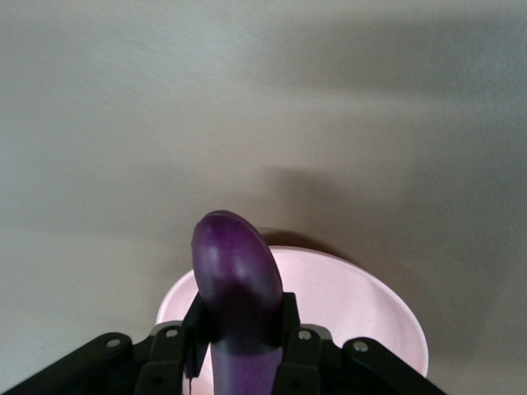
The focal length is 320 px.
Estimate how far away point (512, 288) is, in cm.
21.4
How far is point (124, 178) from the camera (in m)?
0.224
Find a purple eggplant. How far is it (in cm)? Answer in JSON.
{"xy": [239, 280], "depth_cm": 12.4}
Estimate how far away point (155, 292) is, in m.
0.264
